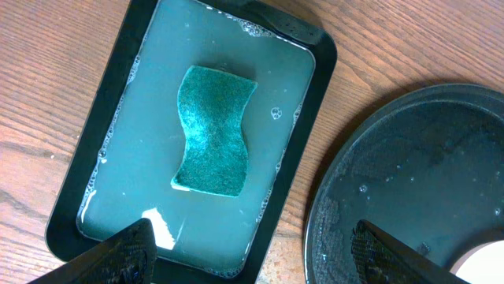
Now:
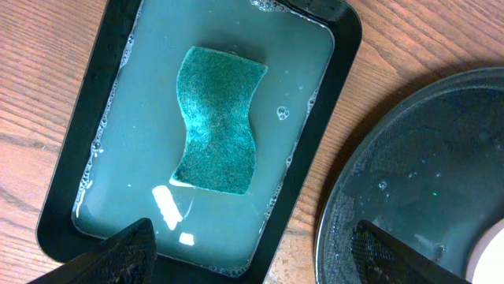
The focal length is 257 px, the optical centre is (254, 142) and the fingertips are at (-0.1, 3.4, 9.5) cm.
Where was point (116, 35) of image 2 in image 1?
[125, 56]
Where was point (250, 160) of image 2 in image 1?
[243, 165]
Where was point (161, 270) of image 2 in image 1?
[159, 271]
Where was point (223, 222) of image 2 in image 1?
[218, 225]
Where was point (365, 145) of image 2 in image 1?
[344, 151]
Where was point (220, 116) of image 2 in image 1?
[216, 125]
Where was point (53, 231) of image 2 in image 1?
[60, 233]
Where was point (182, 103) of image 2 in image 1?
[182, 115]
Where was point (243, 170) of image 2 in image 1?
[237, 173]
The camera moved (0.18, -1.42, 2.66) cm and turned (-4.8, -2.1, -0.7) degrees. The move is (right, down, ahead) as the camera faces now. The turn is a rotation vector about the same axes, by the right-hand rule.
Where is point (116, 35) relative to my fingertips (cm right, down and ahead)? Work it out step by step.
In image 1: (125, 56)
Lens distortion: small
Without the rotation = (125, 56) rotated by (4.8, 2.1, 0.7) degrees = (134, 32)
Disparity in x = 134 − 116 = 18 px
Pixels from centre = 134 − 254 = -120 px
Depth = (focal length × move right − pixels from centre × move ahead) / disparity = (257 × 0.18 − (-120) × 2.66) / 18 = (46.26 − (-319.2)) / 18 = 365.46 / 18 = 20.3 cm
Right of the camera ≈ -11.1 cm
Down from the camera ≈ -8.5 cm
From the fingertips = (right, down, depth) − fingertips = (-11.1, -8.5, 20.3) − (-0.1, 3.4, 9.5) = (-11.0, -11.9, 10.8) cm
Between the fingers? no
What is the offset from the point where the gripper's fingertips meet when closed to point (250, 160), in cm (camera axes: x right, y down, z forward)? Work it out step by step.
In image 1: (243, 165)
Lens distortion: small
Without the rotation = (243, 165) rotated by (4.8, 2.1, 0.7) degrees = (252, 143)
Disparity in y = 143 − 160 = -17 px
Pixels from centre = 143 − 142 = 1 px
Depth = (focal length × move down − pixels from centre × move ahead) / disparity = (257 × (-1.42) − 1 × 2.66) / (-17) = (-364.94 − 2.66) / (-17) = -367.6 / (-17) = 21.6 cm
Right of the camera = (x − centre x) × depth / focal length = (250 − 254) × 21.6 / 257 = -0.3 cm
Down from the camera = (y − centre y) × depth / focal length = (160 − 142) × 21.6 / 257 = 1.5 cm
From the fingertips = (right, down, depth) − fingertips = (-0.3, 1.5, 21.6) − (-0.1, 3.4, 9.5) = (-0.2, -1.9, 12.1) cm
Between the fingers? no
